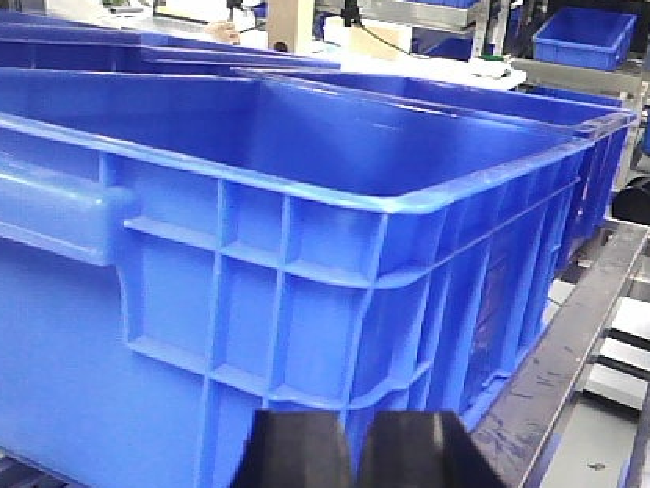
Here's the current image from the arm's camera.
Prompt: So how far away from us is point column 122, row 252 in this picture, in meters?
Response: Approximately 0.295 m.

Prompt: So how far away from us is the steel divider rail near column 591, row 330 in this picture, in meters?
Response: Approximately 0.616 m.

Prompt: So how far away from us is point column 365, row 182 in this picture, in meters?
Response: Approximately 0.691 m.

Prompt: So how far away from us is point column 397, row 423 in this picture, in meters?
Response: Approximately 0.107 m.

Prompt: So how far away from us is point column 574, row 376 in this picture, in meters?
Response: Approximately 0.518 m.

Prompt: So how far away from us is point column 3, row 459 in this picture, in meters?
Response: Approximately 0.381 m.

